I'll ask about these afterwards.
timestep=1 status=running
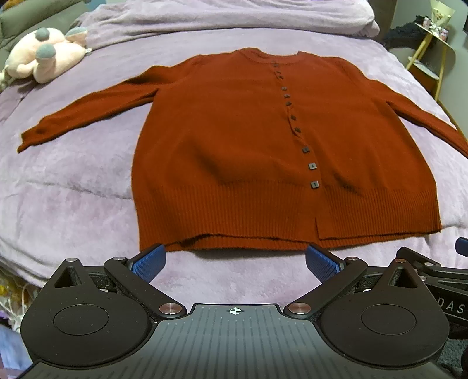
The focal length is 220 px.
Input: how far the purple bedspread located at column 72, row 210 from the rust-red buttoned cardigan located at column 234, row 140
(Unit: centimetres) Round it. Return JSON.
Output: {"result_cm": 26}
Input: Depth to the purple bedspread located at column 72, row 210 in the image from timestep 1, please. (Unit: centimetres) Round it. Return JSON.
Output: {"result_cm": 26}
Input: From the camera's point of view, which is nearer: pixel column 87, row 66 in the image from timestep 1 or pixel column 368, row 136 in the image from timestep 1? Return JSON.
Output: {"result": "pixel column 368, row 136 in the image from timestep 1"}
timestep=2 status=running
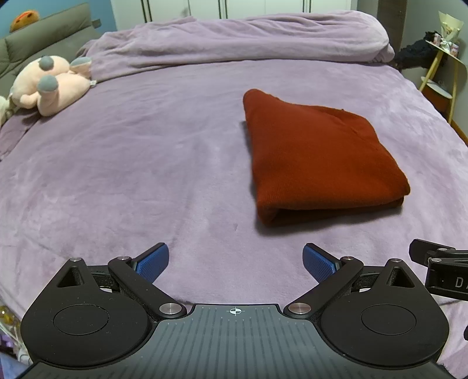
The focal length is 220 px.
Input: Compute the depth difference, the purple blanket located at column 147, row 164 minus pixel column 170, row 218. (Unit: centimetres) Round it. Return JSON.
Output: {"result_cm": 8}
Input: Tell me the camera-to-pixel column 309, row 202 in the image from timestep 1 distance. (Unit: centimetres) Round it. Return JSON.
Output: {"result_cm": 25}
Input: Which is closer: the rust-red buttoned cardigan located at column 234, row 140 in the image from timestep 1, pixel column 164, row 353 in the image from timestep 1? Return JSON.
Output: {"result": "pixel column 164, row 353 in the image from timestep 1"}
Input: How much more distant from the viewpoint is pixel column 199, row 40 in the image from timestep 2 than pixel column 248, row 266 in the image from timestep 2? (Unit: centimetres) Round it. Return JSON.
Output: {"result_cm": 45}
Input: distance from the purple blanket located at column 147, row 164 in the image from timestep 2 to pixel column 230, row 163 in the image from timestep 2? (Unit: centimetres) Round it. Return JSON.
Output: {"result_cm": 15}
